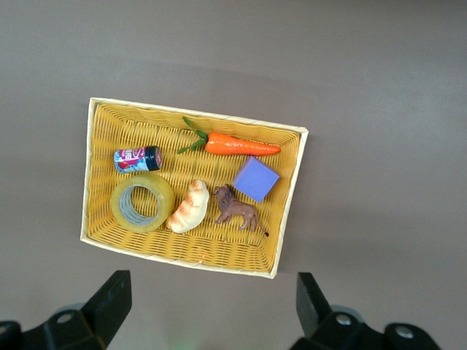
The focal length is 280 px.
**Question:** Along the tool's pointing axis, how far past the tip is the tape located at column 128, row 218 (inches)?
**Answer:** 15.1 inches.

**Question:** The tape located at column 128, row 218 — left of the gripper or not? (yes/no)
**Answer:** Yes.

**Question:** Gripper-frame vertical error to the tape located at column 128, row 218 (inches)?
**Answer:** 2.7 inches down.

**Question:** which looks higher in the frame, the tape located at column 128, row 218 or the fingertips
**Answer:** The tape located at column 128, row 218.

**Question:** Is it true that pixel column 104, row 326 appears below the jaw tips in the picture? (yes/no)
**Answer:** Yes.

